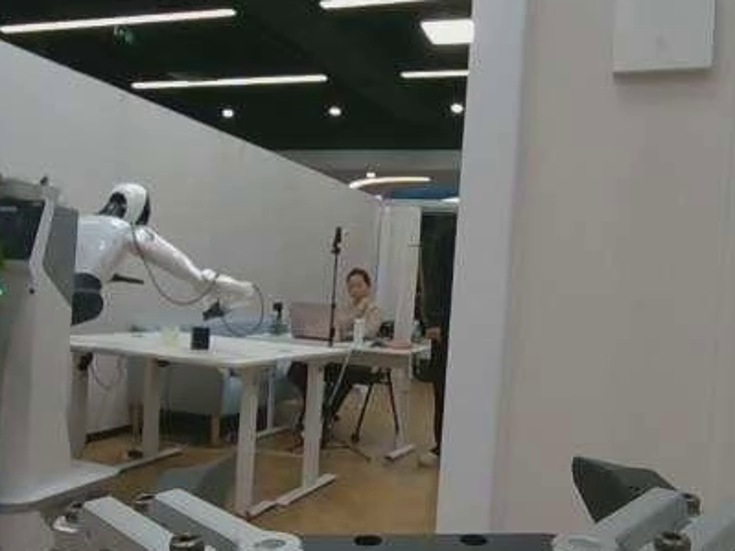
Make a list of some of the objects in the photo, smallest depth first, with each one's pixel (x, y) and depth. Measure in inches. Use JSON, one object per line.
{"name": "white table", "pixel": [247, 360], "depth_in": 124.4}
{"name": "small black box", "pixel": [199, 334], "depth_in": 129.9}
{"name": "white table", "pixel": [396, 360], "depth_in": 180.9}
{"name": "laptop", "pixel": [308, 319], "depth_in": 181.2}

